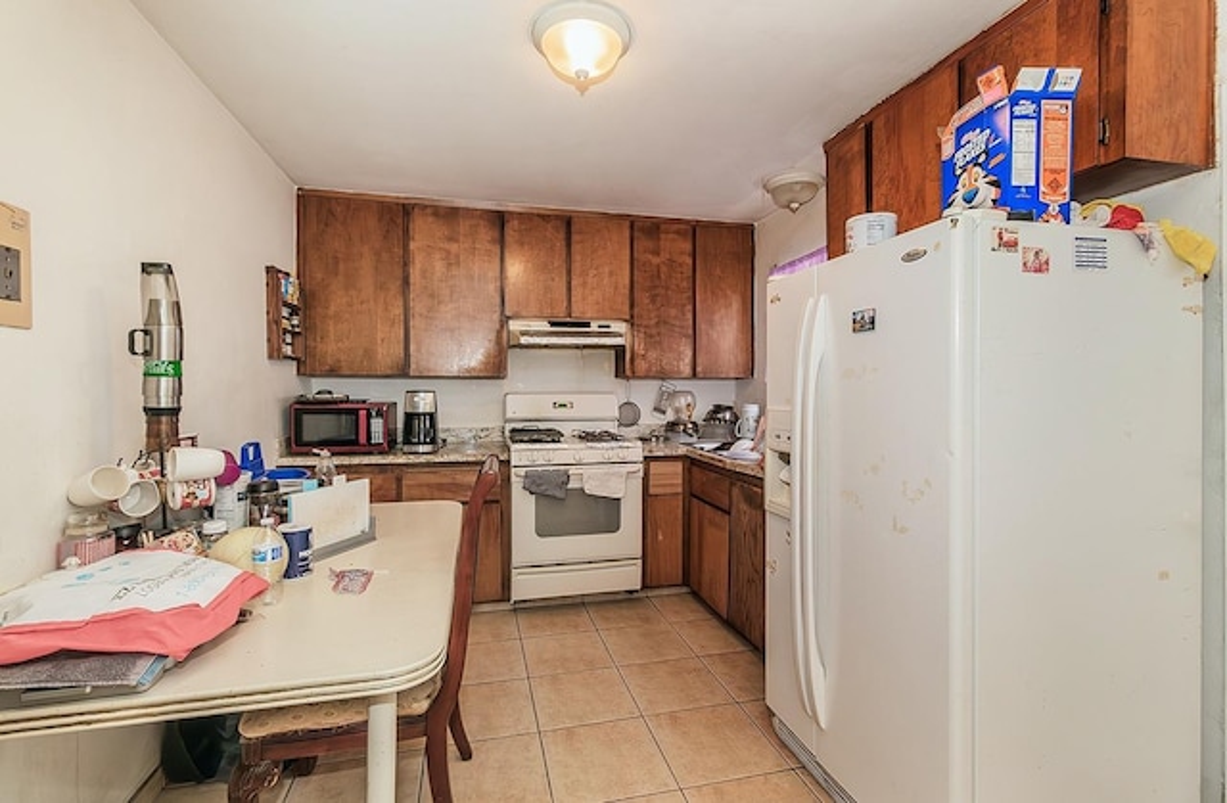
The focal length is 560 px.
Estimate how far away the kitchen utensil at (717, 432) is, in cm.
377.3
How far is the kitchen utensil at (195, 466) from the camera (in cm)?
134.9
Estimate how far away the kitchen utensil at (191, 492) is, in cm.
136.7
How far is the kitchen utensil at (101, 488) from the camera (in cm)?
130.5
